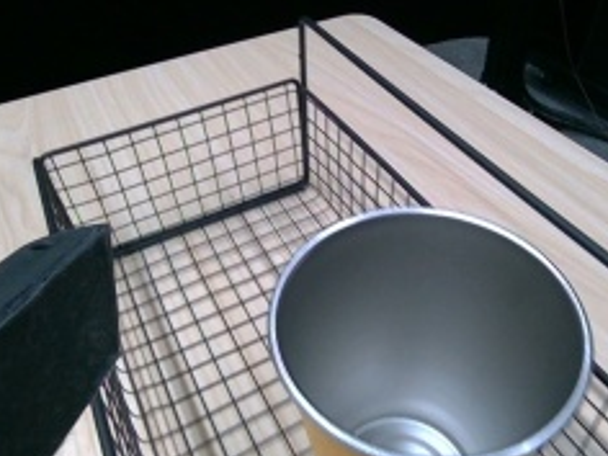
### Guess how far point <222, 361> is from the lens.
By my estimate, point <222, 361> is 27.7 cm from the camera.

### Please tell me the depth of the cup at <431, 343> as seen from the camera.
The cup at <431, 343> lies at roughly 21.5 cm from the camera.

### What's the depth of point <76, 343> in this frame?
In this image, the depth of point <76, 343> is roughly 7.8 cm.

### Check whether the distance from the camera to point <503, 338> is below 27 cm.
Yes.

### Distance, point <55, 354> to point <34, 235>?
The straight-line distance between point <55, 354> and point <34, 235> is 30.8 cm.

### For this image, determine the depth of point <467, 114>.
From the lens, point <467, 114> is about 42.1 cm away.

